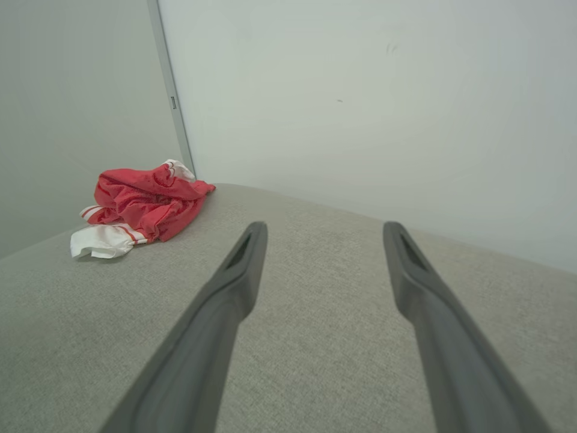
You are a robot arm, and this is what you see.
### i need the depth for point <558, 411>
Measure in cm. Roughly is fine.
17 cm

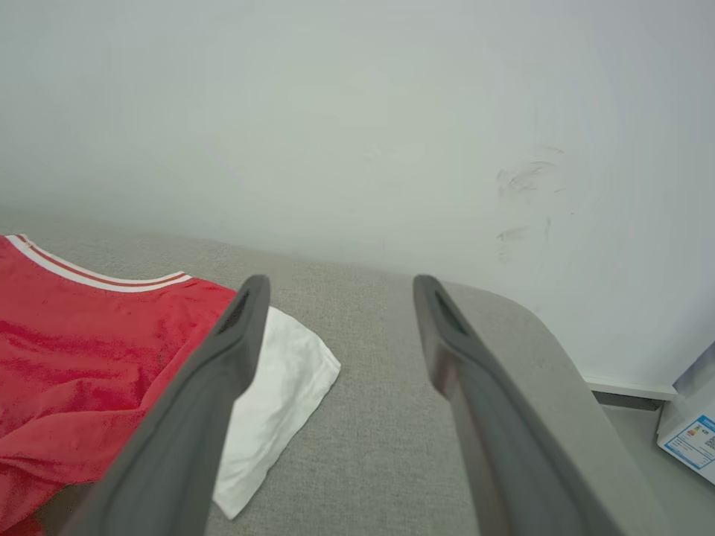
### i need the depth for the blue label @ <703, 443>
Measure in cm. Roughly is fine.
75 cm

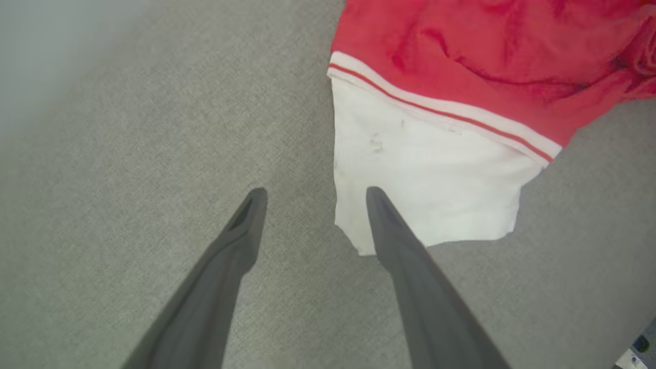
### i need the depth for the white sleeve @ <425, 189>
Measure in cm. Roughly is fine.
17 cm

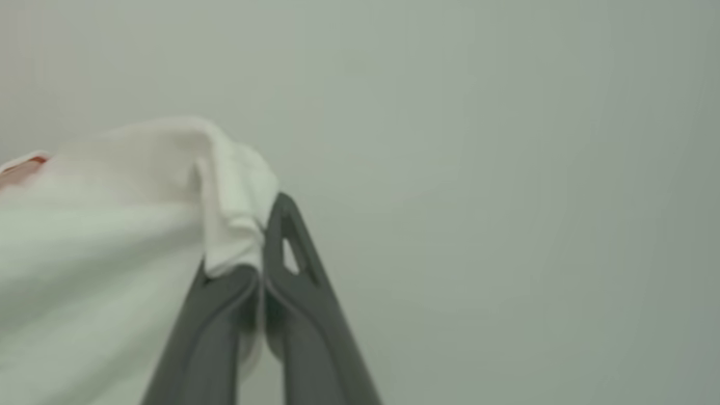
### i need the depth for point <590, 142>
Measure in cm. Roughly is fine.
32 cm

